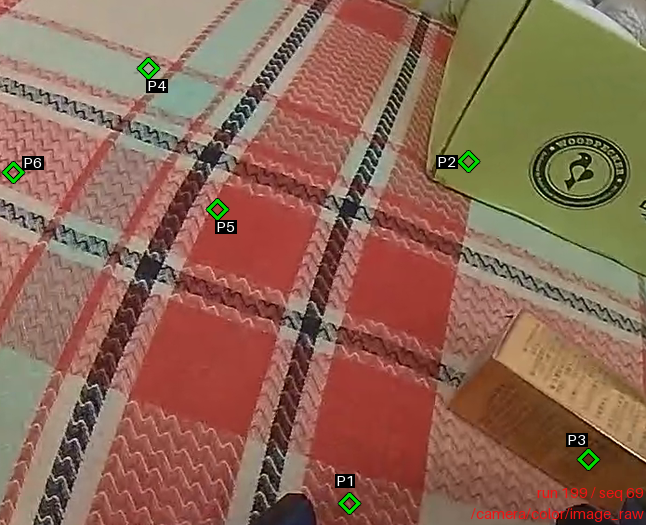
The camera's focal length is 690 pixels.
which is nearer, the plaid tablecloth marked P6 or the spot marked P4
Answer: plaid tablecloth marked P6
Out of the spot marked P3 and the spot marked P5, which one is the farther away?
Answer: spot marked P5
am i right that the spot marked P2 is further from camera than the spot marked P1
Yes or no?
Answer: yes
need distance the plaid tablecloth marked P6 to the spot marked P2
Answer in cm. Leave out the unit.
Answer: 15.6
